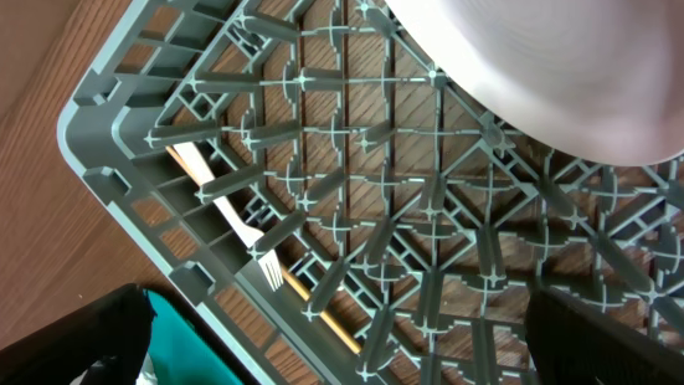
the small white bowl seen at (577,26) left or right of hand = right
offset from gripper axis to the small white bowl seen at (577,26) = right by 10.6 cm / up by 5.1 cm
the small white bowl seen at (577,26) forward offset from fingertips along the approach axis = 11.6 cm
